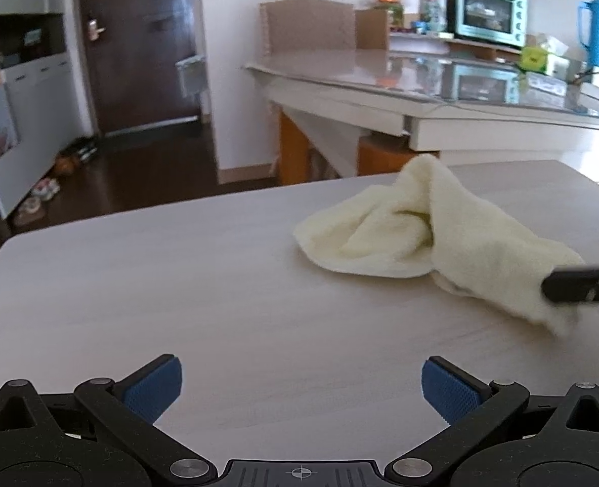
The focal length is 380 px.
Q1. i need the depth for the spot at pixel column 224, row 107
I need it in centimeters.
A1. Around 177.7 cm

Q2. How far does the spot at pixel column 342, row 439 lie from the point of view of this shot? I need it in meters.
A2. Around 0.164 m

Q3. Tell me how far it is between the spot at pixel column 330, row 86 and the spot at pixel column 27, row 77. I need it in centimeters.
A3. Around 236.8 cm

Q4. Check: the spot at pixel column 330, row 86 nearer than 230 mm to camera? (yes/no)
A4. No

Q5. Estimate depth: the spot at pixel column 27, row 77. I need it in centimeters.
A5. Around 177.2 cm

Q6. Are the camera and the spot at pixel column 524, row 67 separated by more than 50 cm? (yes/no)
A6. Yes

